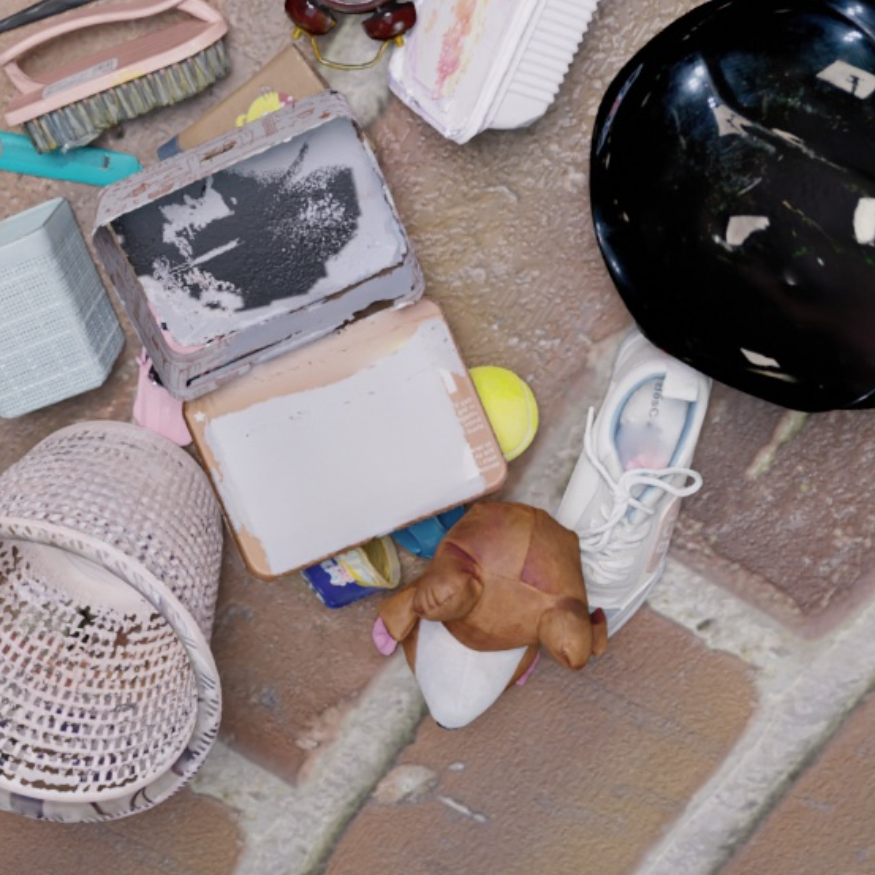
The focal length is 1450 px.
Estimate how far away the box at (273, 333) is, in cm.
89.7
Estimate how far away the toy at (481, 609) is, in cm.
93.7
